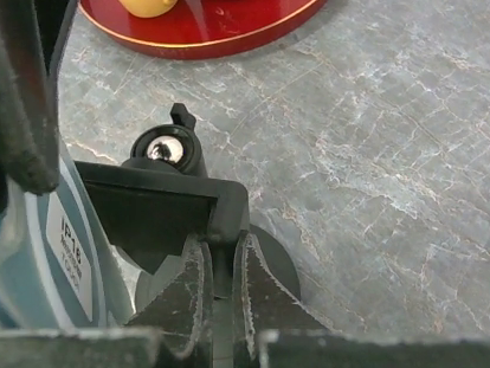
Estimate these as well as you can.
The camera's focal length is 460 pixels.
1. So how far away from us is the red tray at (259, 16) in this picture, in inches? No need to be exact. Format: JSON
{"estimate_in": 18}
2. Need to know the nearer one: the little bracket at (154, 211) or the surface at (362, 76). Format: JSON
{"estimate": "little bracket at (154, 211)"}
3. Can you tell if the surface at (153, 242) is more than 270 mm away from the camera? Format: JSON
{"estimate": false}
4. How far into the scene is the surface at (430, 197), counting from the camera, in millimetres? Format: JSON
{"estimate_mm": 340}
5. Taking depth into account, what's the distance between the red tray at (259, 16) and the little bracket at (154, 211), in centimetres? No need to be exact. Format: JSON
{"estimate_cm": 34}
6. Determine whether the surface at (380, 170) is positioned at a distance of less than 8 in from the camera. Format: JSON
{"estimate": false}
